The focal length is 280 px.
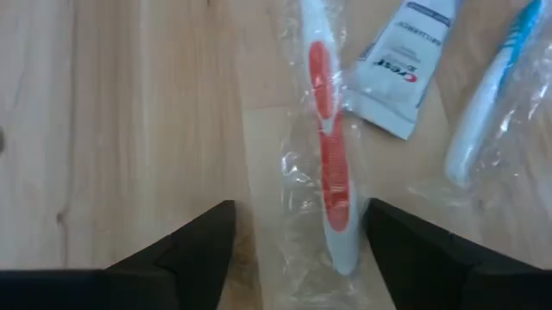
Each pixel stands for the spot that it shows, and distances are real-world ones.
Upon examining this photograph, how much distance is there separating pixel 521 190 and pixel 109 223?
0.169m

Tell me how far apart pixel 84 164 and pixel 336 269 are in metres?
0.115

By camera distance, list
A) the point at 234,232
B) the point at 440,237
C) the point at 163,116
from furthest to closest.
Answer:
the point at 163,116
the point at 234,232
the point at 440,237

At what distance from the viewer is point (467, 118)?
117 mm

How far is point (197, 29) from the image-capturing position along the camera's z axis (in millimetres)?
135

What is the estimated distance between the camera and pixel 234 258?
4.32 inches

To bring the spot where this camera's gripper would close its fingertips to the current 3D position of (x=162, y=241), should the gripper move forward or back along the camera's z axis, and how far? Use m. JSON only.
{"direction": "back", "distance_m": 0.040}

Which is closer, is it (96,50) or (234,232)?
(234,232)

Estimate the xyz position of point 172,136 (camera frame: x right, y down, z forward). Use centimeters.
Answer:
(-4.6, -0.9, 12.2)

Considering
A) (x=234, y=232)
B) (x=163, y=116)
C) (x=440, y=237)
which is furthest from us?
(x=163, y=116)

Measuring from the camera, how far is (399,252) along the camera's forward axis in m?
0.082

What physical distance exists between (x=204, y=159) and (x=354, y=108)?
6.8 centimetres

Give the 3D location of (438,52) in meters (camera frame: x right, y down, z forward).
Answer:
(0.067, -0.044, 0.115)

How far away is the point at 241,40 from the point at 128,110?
0.062 meters

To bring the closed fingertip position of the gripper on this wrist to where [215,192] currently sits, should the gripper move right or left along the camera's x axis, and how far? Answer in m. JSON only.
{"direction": "left", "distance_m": 0.036}

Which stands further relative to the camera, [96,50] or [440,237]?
[96,50]

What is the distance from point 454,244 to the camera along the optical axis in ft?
0.224

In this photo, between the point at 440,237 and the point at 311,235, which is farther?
the point at 311,235

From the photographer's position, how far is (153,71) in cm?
13.1

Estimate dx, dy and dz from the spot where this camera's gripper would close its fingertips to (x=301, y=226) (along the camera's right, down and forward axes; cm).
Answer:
(-0.1, 0.9, 0.2)

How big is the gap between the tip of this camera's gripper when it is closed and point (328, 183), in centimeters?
1.4

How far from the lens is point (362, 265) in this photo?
10.7cm

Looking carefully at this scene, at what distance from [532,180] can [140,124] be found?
0.168m

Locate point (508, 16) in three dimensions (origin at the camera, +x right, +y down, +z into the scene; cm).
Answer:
(11.0, -6.7, 13.2)

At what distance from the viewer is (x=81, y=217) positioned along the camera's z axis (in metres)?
0.115

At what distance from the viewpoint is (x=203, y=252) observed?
0.235 ft

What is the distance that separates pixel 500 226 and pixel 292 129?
0.300 ft
